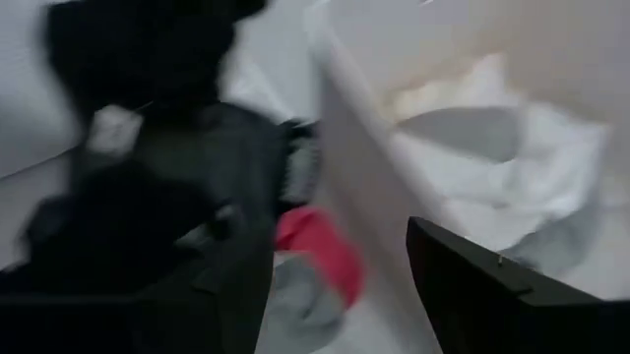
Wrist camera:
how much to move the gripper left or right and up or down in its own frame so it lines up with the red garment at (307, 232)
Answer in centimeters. The gripper should go 1.6 cm left and 10.4 cm down.
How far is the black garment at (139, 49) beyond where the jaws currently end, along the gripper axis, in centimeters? Approximately 29.6 cm.
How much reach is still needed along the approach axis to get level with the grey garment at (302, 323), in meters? Close to 0.141 m.
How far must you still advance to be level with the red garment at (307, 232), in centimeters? 17.6 cm.
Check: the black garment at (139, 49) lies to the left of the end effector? yes
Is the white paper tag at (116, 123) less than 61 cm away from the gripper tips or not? yes
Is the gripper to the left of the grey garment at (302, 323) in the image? no
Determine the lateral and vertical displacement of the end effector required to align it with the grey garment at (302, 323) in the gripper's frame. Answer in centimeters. Shift 2.0 cm left and 18.3 cm down.
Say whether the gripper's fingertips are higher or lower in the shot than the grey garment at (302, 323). The gripper's fingertips are higher in the shot.
